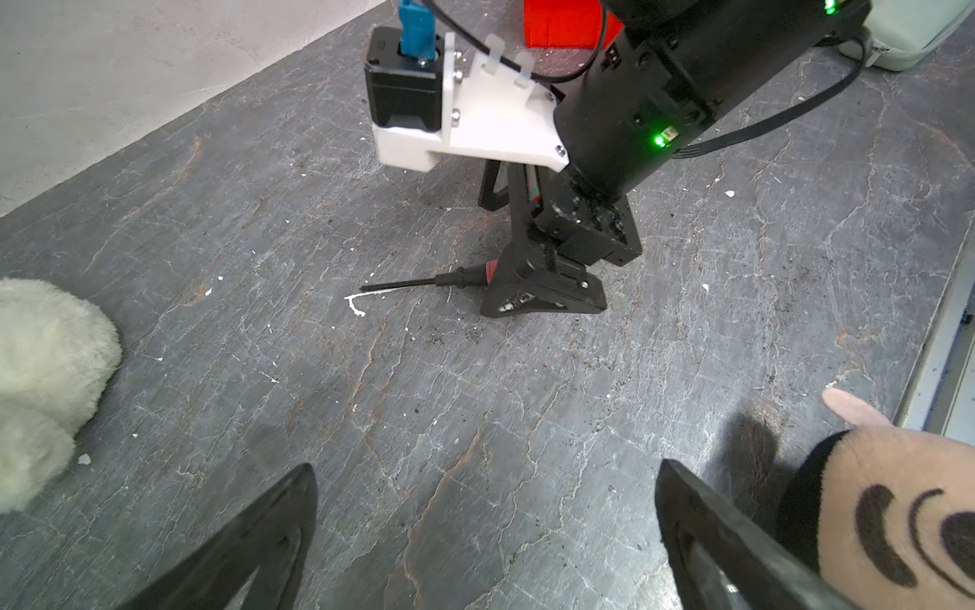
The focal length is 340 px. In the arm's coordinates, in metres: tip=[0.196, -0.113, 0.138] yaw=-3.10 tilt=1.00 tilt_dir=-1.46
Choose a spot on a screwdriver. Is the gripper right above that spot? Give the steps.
Screwdriver: at (475, 276)
Going straight down, the gripper lands at: (508, 501)
Error right in the picture ≈ -0.020 m
Error up in the picture ≈ 0.149 m
Picture right, in the arm's axes = (cos(yaw), sin(yaw)) = (cos(-3.10), sin(-3.10)) = (-0.999, -0.042)
Picture up, in the arm's axes = (-sin(yaw), cos(yaw)) = (0.042, -0.999)
Move = error right · picture right + error up · picture up = -0.020 · (-0.999, -0.042) + 0.149 · (0.042, -0.999) = (0.026, -0.148) m
Target = tip + move = (0.196, -0.113) + (0.026, -0.148) = (0.222, -0.261) m
Length of the move = √(0.026² + (-0.148)²) = 0.150 m
Lined up (within 0.02 m)? 0.150 ≥ 0.02, so no
